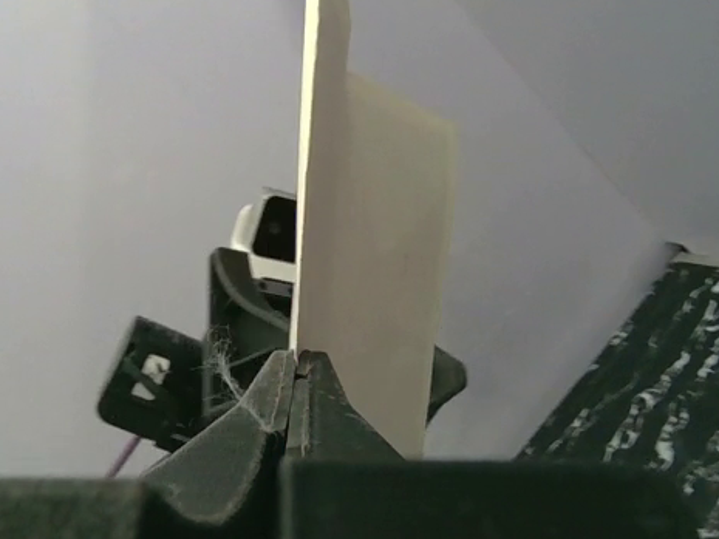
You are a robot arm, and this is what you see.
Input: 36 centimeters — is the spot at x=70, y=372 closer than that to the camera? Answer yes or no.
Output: no
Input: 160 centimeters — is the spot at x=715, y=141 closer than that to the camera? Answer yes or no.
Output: yes
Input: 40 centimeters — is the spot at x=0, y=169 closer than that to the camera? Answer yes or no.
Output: no
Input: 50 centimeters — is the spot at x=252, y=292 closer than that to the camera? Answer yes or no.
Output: yes
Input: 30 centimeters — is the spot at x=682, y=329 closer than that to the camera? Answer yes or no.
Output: no
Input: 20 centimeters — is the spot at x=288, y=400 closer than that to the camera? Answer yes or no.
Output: yes
